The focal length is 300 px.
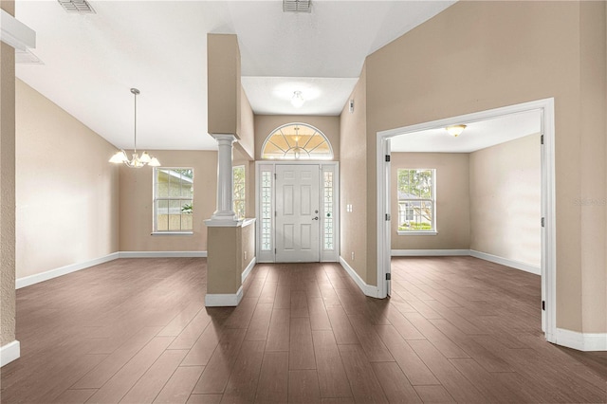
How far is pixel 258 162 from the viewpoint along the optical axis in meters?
6.43

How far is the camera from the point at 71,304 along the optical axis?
12.3ft

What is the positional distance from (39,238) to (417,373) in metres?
5.95

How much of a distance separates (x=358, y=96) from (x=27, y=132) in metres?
5.25

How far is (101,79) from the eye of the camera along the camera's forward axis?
4715 mm

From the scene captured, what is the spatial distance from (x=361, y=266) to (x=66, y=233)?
5368 millimetres

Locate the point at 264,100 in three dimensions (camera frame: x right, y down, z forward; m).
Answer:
(-0.73, -1.89, 5.54)

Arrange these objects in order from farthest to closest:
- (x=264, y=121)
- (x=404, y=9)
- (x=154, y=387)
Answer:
(x=264, y=121), (x=404, y=9), (x=154, y=387)

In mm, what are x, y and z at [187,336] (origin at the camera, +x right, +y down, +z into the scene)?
(-1097, 1267, 2822)

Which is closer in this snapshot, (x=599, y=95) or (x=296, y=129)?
(x=599, y=95)

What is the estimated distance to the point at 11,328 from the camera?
2389mm

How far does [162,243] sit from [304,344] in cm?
565

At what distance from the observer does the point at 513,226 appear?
6102mm

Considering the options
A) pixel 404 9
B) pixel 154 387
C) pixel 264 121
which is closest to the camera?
pixel 154 387

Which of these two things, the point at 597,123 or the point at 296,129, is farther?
the point at 296,129

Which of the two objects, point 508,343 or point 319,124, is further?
point 319,124

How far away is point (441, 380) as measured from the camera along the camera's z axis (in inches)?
81.7

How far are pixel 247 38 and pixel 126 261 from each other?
5508 mm

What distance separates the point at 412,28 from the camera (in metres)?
3.61

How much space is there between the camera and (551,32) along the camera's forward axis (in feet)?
8.60

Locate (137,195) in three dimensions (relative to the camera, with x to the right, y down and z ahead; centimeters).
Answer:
(-394, -15, 712)

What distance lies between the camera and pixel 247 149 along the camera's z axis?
5387 mm

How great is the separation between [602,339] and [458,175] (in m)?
5.46
